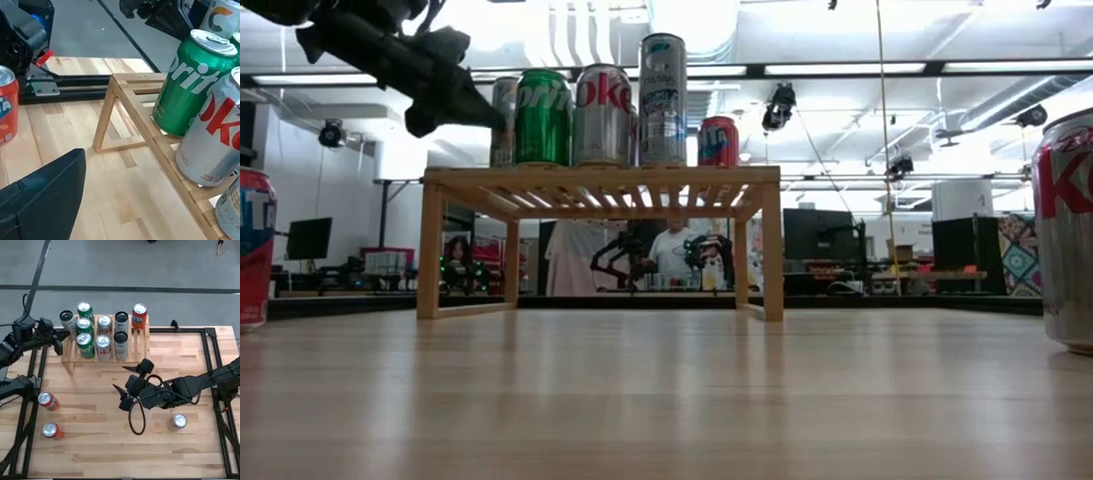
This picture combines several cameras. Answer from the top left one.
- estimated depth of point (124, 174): 47.3 centimeters.
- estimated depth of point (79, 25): 276.8 centimeters.
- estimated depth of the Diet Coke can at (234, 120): 21.4 centimeters.
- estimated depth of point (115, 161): 49.0 centimeters.
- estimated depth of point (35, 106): 54.8 centimeters.
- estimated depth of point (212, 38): 26.8 centimeters.
